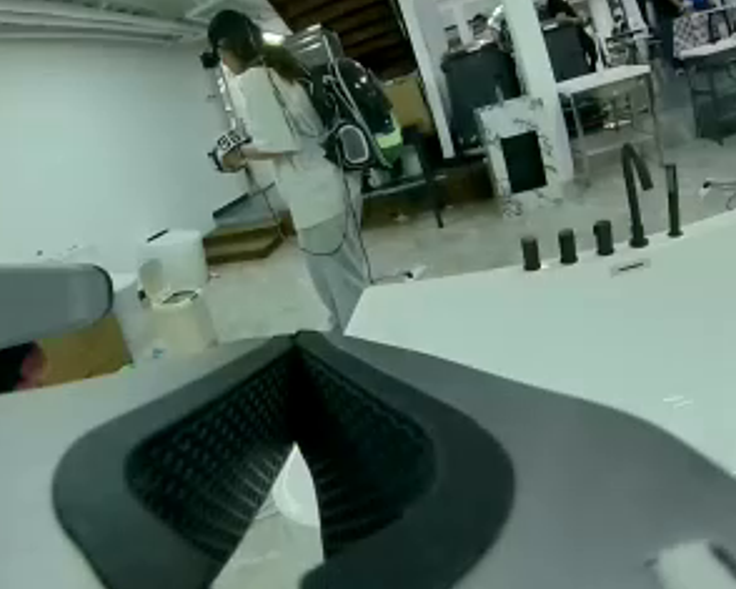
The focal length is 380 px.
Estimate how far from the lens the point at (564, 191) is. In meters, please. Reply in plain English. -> The distance between the lens and the point at (564, 191) is 2.855 m.
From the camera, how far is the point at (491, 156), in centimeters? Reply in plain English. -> The range from the camera to the point at (491, 156) is 258.7 cm.
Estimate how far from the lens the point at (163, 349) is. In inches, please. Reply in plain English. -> The camera is separated from the point at (163, 349) by 87.0 in.
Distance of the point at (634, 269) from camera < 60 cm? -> No
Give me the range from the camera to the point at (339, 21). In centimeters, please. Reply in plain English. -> Relative to the camera, the point at (339, 21) sits at a depth of 361.7 cm.
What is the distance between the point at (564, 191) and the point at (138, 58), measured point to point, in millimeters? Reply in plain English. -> In the real scene, the point at (564, 191) and the point at (138, 58) are separated by 4262 mm, point to point.
